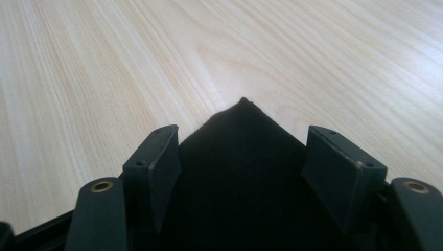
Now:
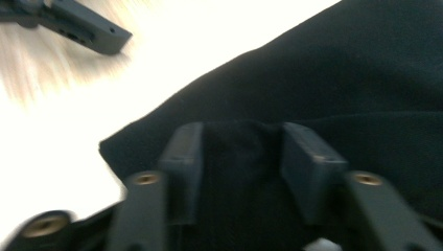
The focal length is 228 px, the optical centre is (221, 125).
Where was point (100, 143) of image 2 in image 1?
out of view
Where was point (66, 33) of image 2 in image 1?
moved
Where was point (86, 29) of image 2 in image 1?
moved
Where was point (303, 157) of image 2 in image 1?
on the gripper
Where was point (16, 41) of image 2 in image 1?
out of view
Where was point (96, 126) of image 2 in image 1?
out of view
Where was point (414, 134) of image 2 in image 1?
out of view
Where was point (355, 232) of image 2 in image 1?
on the gripper
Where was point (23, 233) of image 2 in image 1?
on the gripper
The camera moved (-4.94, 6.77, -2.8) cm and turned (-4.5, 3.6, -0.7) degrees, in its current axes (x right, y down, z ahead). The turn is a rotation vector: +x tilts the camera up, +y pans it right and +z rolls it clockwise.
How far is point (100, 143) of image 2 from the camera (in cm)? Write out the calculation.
In image 1: out of view, so can't triangulate
Depth by eye ≈ 11.8 cm
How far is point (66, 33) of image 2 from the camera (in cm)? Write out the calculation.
In image 1: it moved, so can't triangulate
Depth by eye ≈ 12.7 cm
